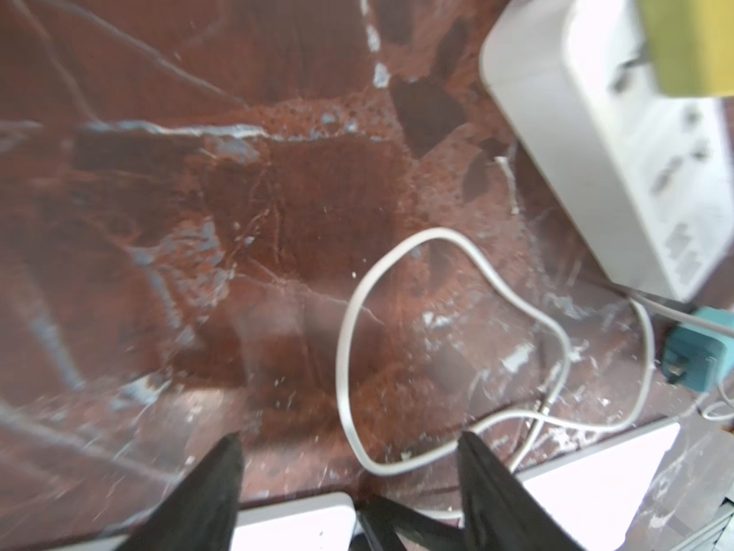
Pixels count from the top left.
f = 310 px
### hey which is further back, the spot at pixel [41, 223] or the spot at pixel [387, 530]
spot at pixel [387, 530]

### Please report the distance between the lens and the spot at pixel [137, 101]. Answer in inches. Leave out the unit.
2.9

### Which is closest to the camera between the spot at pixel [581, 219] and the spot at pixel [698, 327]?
spot at pixel [581, 219]

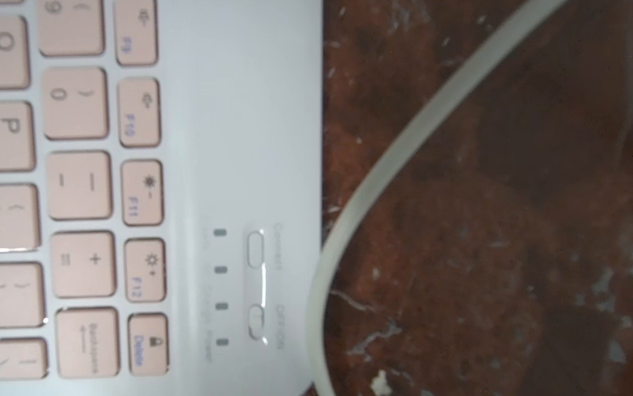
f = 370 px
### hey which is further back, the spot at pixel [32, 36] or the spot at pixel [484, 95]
spot at pixel [484, 95]

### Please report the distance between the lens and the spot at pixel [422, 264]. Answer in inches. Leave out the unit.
3.9

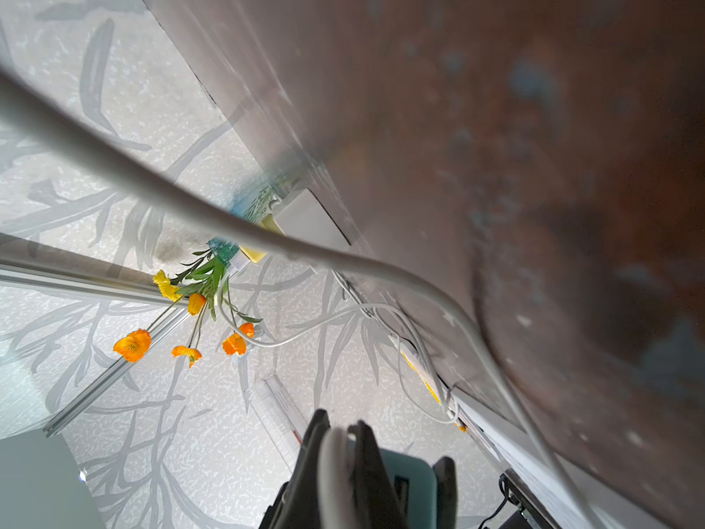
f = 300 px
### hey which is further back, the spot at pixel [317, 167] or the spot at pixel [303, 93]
spot at pixel [317, 167]

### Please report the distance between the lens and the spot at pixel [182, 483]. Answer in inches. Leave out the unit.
31.7

